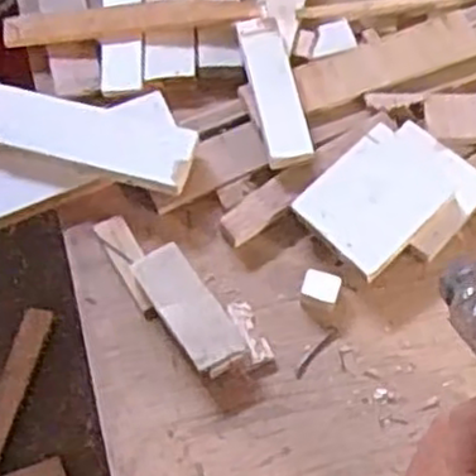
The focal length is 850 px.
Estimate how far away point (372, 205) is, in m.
0.728
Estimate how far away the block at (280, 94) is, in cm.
76.7
